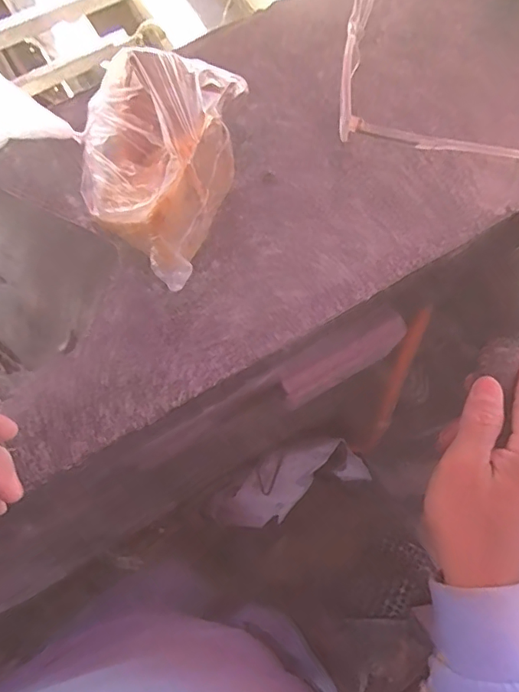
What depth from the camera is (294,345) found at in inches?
12.19

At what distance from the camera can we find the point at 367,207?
1.061 ft

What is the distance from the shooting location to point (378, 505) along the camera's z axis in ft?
4.310

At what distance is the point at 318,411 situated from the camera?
1239 millimetres

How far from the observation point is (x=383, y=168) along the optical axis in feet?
1.083

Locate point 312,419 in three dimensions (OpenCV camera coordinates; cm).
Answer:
(13.6, 18.6, 124.5)

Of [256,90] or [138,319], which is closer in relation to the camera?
[138,319]

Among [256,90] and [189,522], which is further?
[189,522]

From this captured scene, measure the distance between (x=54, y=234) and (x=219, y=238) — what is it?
16.4cm

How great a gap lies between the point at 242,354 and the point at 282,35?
23.4 cm

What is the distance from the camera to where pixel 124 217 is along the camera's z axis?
0.882 feet

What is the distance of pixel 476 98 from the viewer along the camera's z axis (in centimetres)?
34.7

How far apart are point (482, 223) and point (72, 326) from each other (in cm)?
25.8

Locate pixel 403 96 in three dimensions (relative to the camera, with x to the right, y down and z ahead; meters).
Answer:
(0.100, -0.171, 0.345)

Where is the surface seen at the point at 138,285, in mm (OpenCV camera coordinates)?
(-73, -37, 311)

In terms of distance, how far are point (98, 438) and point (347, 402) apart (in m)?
0.996

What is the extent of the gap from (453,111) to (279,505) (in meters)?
1.000

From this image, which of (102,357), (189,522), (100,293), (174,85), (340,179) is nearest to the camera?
(100,293)

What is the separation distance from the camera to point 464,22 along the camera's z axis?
0.366m

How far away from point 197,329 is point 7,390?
117 mm

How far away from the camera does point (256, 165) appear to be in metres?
0.334

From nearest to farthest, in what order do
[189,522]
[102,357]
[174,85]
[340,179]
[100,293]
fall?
[100,293] → [174,85] → [102,357] → [340,179] → [189,522]

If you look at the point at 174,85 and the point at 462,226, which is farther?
the point at 462,226
